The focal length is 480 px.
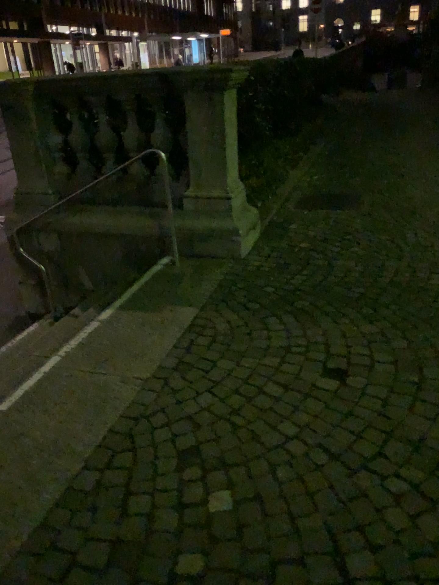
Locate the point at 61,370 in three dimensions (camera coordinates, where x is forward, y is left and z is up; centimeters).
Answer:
(262, 85, -46)

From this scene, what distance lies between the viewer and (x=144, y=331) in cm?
295

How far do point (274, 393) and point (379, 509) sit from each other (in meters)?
0.76

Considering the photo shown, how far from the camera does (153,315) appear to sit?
314cm

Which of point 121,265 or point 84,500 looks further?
point 121,265

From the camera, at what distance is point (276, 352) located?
2.66 m

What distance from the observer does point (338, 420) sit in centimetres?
211

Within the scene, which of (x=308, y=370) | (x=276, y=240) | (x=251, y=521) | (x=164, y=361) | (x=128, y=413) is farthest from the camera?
(x=276, y=240)

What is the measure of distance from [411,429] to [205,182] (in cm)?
255

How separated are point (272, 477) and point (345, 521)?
0.32 meters

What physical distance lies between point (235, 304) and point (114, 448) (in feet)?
4.67

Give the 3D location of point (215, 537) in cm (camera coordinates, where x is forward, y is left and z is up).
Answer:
(164, 1, -85)

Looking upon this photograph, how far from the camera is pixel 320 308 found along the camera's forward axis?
121 inches

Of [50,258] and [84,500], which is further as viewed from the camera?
[50,258]

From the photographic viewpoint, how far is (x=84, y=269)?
4.47 meters

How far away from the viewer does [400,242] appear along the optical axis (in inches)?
157

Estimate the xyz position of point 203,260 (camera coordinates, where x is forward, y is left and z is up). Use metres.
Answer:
(3.95, 0.12, 0.21)

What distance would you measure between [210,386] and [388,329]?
110 centimetres

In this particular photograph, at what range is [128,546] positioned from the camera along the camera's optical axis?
162 cm

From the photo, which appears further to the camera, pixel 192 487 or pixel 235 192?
pixel 235 192

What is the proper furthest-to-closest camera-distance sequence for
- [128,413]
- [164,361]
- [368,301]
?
[368,301] > [164,361] > [128,413]

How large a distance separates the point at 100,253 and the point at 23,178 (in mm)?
1011

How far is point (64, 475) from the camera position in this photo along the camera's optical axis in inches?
75.8
